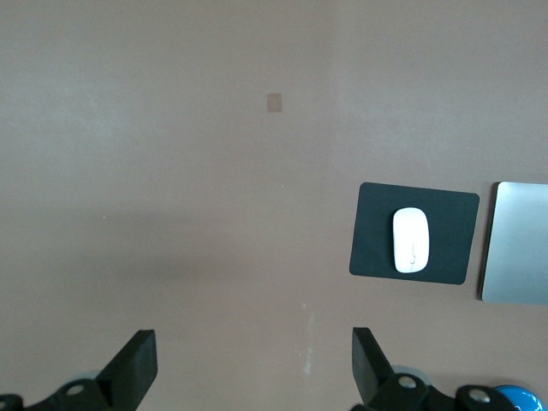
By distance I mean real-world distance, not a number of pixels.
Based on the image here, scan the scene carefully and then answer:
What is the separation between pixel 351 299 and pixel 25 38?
0.684m

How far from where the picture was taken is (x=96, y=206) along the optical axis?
559 mm

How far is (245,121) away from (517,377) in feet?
2.208

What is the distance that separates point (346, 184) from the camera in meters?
0.557

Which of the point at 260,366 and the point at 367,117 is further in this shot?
the point at 260,366

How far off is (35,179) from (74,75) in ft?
0.606

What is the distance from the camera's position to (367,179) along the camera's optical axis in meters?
0.556

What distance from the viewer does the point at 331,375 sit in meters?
0.604

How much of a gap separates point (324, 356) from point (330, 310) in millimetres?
89

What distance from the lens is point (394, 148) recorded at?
549mm

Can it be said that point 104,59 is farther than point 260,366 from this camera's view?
No

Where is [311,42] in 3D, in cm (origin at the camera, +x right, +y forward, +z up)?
(5.5, 52.4, 26.5)

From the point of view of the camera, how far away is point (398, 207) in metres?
0.563

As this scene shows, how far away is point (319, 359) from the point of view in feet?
1.967

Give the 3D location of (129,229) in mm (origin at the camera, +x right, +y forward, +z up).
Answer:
(-251, 565, -34)

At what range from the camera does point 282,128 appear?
543 millimetres

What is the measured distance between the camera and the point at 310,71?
53.1 cm

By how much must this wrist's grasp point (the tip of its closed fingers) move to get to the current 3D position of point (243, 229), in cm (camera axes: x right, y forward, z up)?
(-4.6, 40.1, 2.9)

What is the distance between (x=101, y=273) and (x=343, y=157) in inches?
18.21

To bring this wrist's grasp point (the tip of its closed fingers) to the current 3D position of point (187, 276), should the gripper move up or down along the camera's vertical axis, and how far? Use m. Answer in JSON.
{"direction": "down", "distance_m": 0.054}

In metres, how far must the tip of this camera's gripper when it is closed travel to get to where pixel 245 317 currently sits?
0.445

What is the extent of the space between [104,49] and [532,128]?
70.7cm

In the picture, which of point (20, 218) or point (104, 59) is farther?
point (20, 218)

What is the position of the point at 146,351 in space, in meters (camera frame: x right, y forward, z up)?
(-0.055, 0.140, -0.061)

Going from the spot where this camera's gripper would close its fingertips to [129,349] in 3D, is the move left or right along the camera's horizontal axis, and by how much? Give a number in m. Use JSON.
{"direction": "left", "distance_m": 0.047}
